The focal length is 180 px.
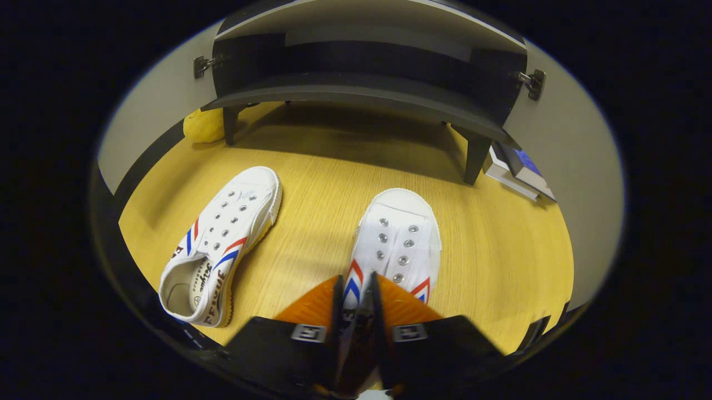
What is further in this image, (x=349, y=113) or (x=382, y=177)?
(x=349, y=113)

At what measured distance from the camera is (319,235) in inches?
7.06

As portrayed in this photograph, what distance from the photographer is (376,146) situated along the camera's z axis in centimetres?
27.0

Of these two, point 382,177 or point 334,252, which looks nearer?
point 334,252

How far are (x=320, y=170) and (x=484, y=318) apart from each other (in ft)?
0.949

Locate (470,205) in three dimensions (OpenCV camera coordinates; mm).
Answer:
(167, -19, 216)

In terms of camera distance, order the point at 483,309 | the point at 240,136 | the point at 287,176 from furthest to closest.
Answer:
the point at 240,136, the point at 287,176, the point at 483,309

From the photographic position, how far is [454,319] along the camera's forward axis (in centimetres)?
6.6

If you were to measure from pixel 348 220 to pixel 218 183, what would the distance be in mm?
210

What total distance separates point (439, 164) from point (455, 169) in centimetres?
3.0

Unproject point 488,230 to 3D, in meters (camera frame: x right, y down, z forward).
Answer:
(0.185, 0.021, 0.193)

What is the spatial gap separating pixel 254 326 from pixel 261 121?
1.409 feet

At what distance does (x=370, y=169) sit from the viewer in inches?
9.34

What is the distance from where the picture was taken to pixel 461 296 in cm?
14.6

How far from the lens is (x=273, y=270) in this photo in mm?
155

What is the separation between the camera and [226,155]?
0.850 ft

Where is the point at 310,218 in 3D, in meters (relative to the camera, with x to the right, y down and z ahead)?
(-0.042, 0.001, 0.190)

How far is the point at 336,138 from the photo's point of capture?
0.911ft

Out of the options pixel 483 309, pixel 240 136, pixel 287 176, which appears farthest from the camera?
pixel 240 136

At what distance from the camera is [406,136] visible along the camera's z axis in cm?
29.7

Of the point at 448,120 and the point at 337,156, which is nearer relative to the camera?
the point at 448,120

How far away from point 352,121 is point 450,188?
230mm

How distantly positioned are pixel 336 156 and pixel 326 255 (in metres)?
0.162
